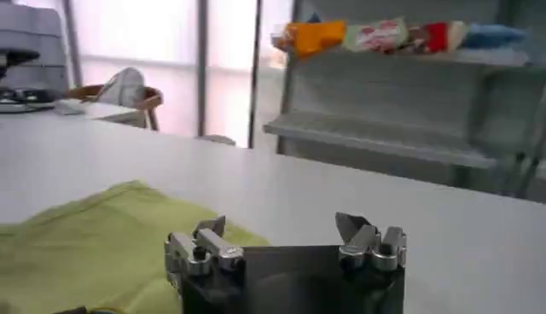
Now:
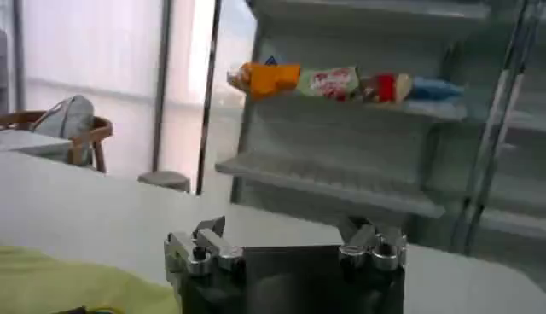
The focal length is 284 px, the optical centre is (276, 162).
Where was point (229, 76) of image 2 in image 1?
[274, 37]
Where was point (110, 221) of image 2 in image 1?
[197, 171]
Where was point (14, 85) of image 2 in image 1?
[71, 63]
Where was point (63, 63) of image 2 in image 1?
[111, 37]
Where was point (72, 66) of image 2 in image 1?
[120, 40]
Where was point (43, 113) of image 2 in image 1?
[102, 87]
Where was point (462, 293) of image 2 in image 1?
[516, 228]
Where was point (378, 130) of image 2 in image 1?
[425, 83]
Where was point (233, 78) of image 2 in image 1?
[277, 38]
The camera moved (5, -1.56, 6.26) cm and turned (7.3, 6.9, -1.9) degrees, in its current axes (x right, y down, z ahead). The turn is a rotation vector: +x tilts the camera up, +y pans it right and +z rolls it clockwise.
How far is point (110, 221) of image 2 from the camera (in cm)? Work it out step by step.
Match in image 1: (197, 171)
Lens distortion: small
With the camera's turn undone = (197, 171) rotated by (-7.3, -6.9, 1.9) degrees = (157, 205)
Parallax in x = 157 - 110 = 47 px
Pixels from centre = 157 - 276 = -119 px
Depth = (focal length * move right - pixels from centre * move ahead) / parallax = (284 * 5 - (-119) * 6.26) / 47 = (1420 - (-744.94)) / 47 = 2164.94 / 47 = 46.1 cm
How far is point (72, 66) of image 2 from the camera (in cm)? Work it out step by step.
Match in image 1: (120, 40)
Lens distortion: small
With the camera's turn undone = (120, 40) rotated by (-7.3, -6.9, 1.9) degrees = (85, 68)
Parallax in x = 85 - 72 = 13 px
Pixels from centre = 85 - 276 = -191 px
Depth = (focal length * move right - pixels from centre * move ahead) / parallax = (284 * 5 - (-191) * 6.26) / 13 = (1420 - (-1195.66)) / 13 = 2615.66 / 13 = 201.2 cm
